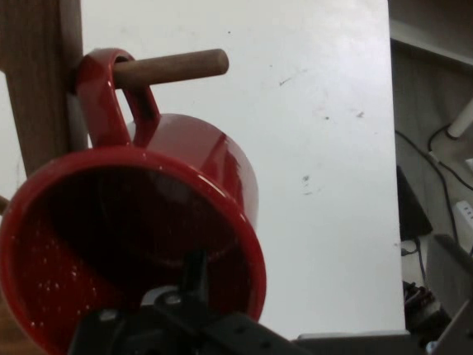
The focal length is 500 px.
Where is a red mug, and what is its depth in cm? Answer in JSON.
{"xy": [99, 229], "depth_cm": 25.0}
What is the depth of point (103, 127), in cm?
17.7
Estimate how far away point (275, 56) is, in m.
0.667
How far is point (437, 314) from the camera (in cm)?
81.9
